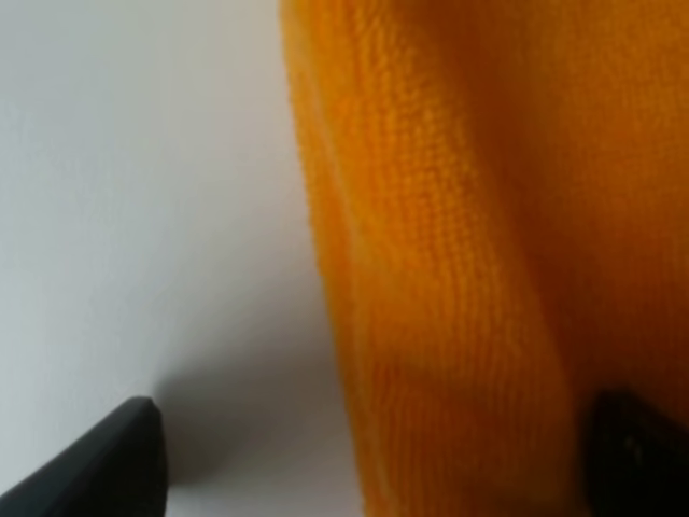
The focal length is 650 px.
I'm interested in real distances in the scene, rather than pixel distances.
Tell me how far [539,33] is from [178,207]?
63 millimetres

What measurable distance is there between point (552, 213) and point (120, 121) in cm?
7.0

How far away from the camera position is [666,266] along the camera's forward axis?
0.329 feet

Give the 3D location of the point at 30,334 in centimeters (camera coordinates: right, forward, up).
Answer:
(-5.2, 10.9, -1.3)

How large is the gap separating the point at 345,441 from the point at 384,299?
0.03m

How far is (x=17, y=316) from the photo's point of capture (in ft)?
0.36

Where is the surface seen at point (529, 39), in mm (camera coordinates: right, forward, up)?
(28, 100, 33)

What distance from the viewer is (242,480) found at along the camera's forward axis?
115 millimetres

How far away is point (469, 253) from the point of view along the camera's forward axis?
8.9cm

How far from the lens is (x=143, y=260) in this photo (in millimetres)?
109

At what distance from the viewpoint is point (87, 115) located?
0.349 ft

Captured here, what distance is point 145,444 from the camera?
10.0 cm

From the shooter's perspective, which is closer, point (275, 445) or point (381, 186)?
point (381, 186)

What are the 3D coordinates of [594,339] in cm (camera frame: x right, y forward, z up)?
(3.9, 10.3, -1.3)

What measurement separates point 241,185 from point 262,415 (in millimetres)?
40

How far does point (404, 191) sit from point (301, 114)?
0.091 feet

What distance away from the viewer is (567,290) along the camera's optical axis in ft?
0.33

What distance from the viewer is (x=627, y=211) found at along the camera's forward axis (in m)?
0.10
